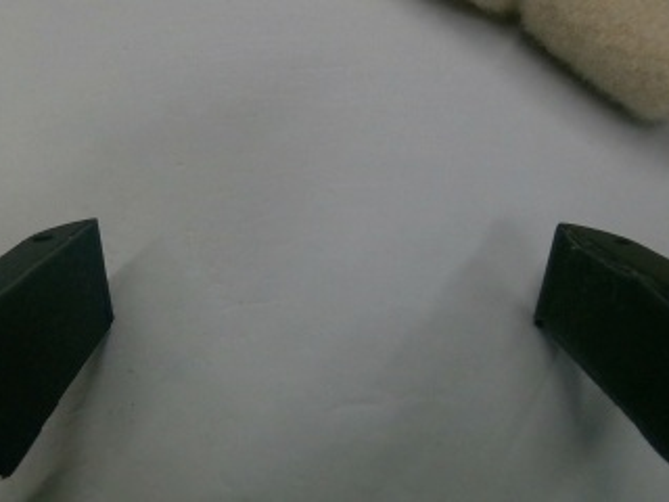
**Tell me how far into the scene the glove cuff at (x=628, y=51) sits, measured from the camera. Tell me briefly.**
Depth: 122 mm.

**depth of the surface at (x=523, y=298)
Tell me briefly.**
The surface at (x=523, y=298) sits about 106 mm away.

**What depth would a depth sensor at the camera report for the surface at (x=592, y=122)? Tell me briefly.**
131 mm, roughly.

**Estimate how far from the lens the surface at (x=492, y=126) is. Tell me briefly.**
Roughly 126 mm.

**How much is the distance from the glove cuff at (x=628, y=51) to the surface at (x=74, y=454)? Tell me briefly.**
Around 159 mm.

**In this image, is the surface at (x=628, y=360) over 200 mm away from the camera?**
no

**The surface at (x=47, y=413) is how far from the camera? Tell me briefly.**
Around 66 mm.

